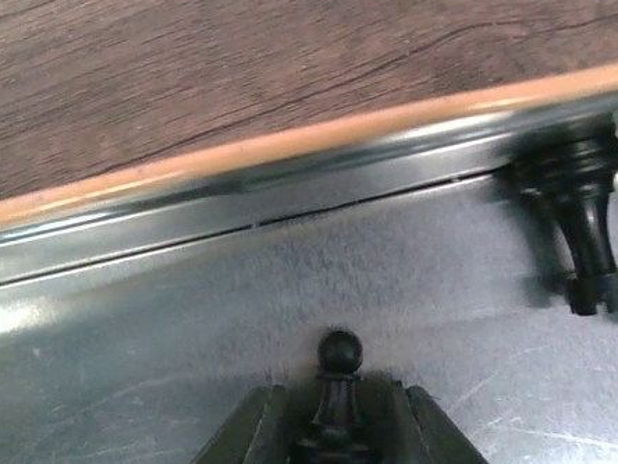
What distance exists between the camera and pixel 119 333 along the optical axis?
10.4 centimetres

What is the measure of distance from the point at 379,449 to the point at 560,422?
3.4 centimetres

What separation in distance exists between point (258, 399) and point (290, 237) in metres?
0.031

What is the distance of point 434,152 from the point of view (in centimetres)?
7.2

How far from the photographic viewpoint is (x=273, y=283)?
0.337 ft

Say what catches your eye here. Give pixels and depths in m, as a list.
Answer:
- small black pawn (334, 427): 0.092 m
- rectangular tan-rimmed metal tin (95, 350): 0.104 m

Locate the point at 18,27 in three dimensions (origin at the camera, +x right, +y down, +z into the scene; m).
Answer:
(-0.062, -0.044, 0.116)

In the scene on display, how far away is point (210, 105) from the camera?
0.364 ft

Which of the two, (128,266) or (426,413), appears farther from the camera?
(128,266)

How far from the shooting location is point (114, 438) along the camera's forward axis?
0.103m

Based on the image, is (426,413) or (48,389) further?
(48,389)

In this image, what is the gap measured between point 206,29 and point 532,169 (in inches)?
2.77

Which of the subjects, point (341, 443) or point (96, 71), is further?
point (96, 71)

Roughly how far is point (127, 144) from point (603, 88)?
90 mm

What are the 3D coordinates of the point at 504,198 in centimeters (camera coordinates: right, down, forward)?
(3.7, -0.6, 10.1)

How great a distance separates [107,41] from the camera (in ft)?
0.374

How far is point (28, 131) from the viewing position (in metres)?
0.114

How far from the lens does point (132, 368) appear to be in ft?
0.339
